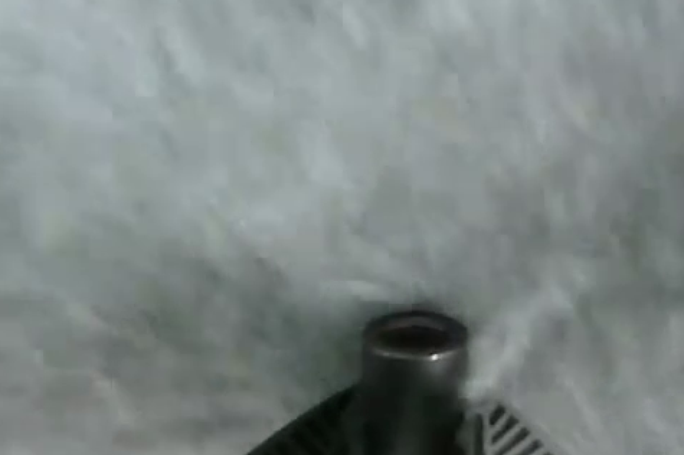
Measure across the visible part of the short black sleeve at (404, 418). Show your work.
Actual size ≈ 1.9 cm
Edges: (356, 418), (464, 418)
Size in pixels = 464 - 356 = 108 px
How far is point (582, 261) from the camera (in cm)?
10.4
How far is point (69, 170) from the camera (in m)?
0.097
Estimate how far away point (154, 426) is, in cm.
12.1
